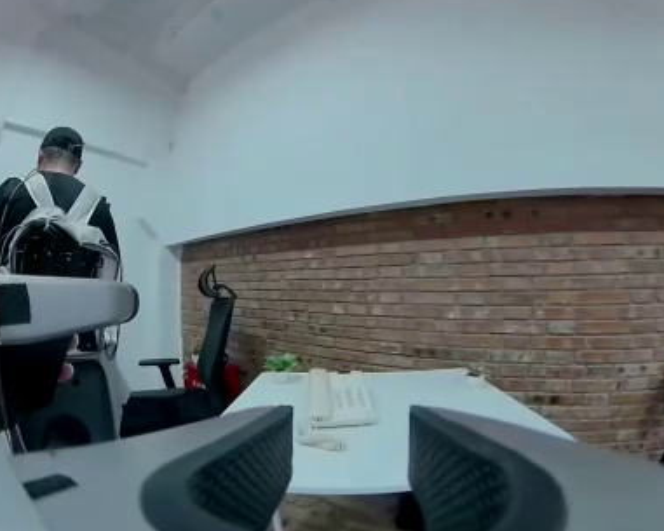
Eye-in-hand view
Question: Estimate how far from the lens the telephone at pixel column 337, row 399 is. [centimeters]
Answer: 60.7 cm.

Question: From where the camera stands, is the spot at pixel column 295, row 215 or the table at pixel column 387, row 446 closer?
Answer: The table at pixel column 387, row 446.

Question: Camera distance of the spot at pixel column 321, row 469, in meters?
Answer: 0.395 m.

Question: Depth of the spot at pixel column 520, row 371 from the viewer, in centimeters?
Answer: 84.9 cm.

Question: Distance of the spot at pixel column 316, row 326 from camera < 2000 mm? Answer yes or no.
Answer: Yes.

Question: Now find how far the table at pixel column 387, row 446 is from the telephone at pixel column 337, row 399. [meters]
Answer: 0.185 m.

